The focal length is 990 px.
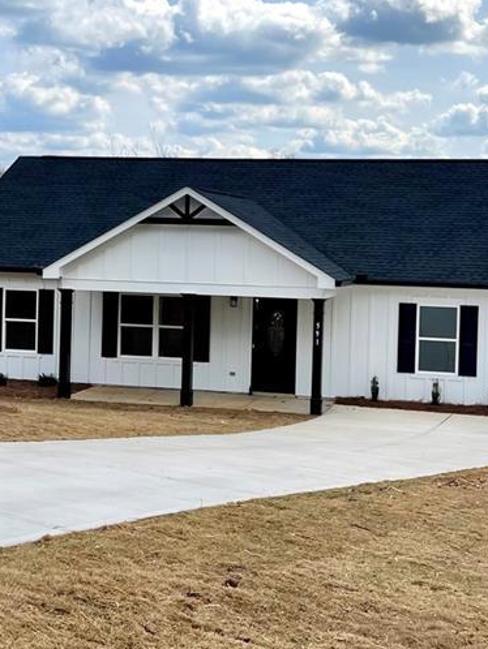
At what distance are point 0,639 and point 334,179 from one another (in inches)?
776

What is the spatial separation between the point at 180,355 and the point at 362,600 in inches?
581

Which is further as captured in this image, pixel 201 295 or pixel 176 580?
pixel 201 295

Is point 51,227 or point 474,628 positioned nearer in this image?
point 474,628

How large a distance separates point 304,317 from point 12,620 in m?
15.1

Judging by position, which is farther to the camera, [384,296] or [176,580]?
[384,296]

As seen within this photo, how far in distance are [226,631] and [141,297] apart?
618 inches

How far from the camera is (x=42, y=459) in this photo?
37.4ft

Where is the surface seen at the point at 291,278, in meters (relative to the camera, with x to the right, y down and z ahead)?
(0.90, -0.87, 18.64)

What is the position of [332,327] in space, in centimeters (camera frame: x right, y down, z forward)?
(183, 7, 2059)

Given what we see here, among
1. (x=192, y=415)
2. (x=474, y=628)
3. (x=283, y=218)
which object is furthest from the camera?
(x=283, y=218)

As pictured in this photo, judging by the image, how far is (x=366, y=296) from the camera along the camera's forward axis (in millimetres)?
20378

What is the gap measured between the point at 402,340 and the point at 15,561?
46.1 ft

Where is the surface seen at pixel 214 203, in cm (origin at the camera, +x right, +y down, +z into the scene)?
(-56, -229, 1880)

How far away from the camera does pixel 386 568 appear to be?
7425 mm

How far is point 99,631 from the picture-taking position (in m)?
5.78

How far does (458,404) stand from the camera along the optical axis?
19.8 metres

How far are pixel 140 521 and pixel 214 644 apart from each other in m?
2.70

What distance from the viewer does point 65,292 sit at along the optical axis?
19746 mm

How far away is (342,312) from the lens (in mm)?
20510

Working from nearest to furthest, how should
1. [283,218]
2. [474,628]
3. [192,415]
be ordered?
1. [474,628]
2. [192,415]
3. [283,218]

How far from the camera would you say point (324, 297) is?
18.6m

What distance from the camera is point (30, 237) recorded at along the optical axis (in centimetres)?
2294
